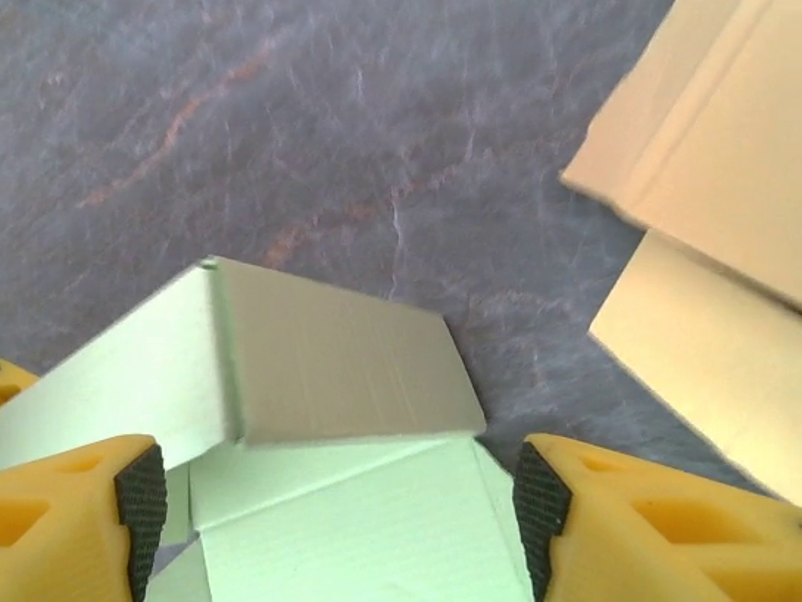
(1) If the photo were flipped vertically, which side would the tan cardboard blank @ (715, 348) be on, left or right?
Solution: Right.
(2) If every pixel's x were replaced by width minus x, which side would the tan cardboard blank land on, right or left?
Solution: Left.
